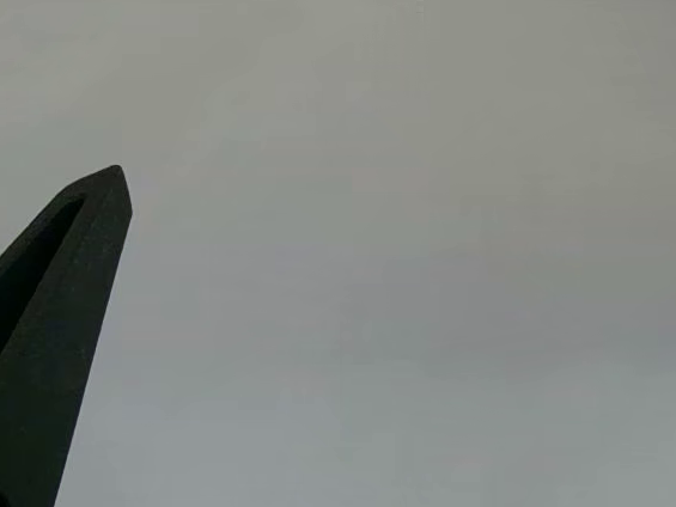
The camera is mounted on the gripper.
Is the point at 591,126 at a shallower depth than the point at 506,319? (Y/N)
N

Work out how much farther the point at 377,2 lies from the camera than the point at 591,407 does. No need to be exact. Tell me briefly.
0.30 meters farther.

How far does the camera sit from the point at 476,170? No need to be exact. Tell me briefly.
About 0.43 meters.

Order the point at 450,30 and the point at 43,292 by distance to the camera: which is closest? Tell me briefly.
the point at 43,292

Could you tell me how far apart the point at 591,126 and the point at 476,170 really are? No need to be exact. Tell me briefly.
I get 0.09 meters.

